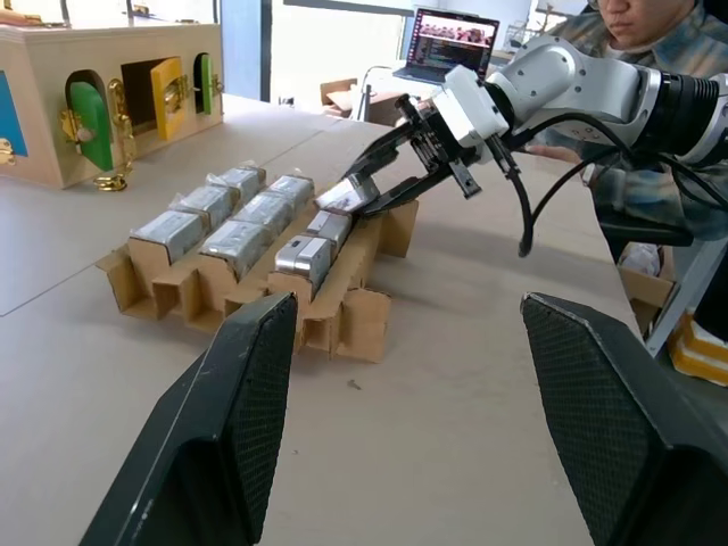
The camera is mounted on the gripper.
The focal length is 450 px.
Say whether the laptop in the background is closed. No, it's open.
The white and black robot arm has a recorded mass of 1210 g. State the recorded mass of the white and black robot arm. 1210 g
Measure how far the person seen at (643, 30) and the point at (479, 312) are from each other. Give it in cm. ~88.9 cm
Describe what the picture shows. A robot arm reaches toward silver metallic blocks in a cardboard holder on a table, with a wooden box with colorful doors, a laptop and a seated person behind, and dark gripper fingers in the foreground.
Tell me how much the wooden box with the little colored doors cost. Can't tell from the photo.
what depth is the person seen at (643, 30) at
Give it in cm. ~88.0 cm
